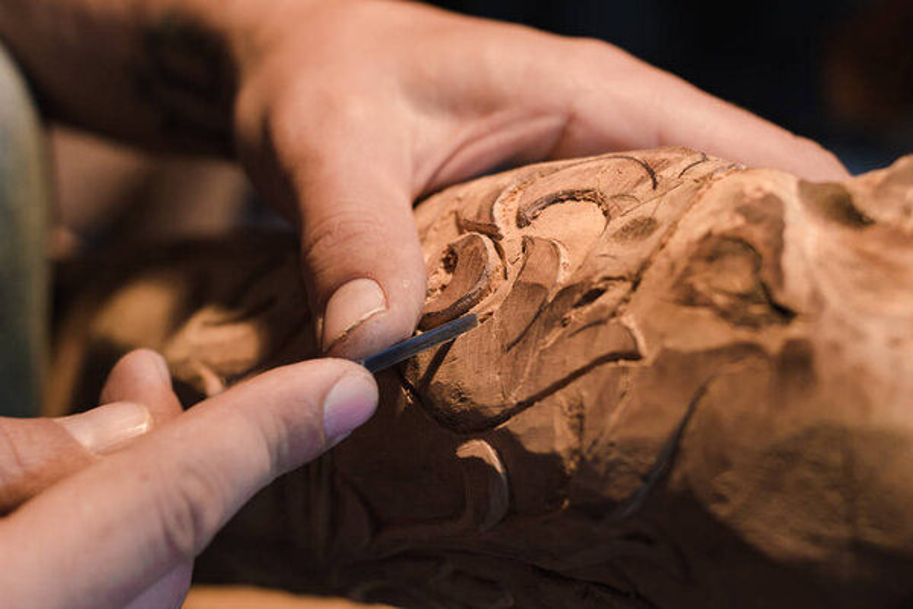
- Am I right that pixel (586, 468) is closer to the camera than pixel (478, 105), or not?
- yes
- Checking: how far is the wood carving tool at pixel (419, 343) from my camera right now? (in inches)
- about 9.3 inches
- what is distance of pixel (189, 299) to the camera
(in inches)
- about 12.4 inches
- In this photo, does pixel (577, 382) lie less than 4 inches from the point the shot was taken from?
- no
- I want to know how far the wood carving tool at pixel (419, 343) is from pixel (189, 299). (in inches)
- about 4.2 inches
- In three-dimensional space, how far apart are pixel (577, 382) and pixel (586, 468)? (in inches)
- about 0.7 inches
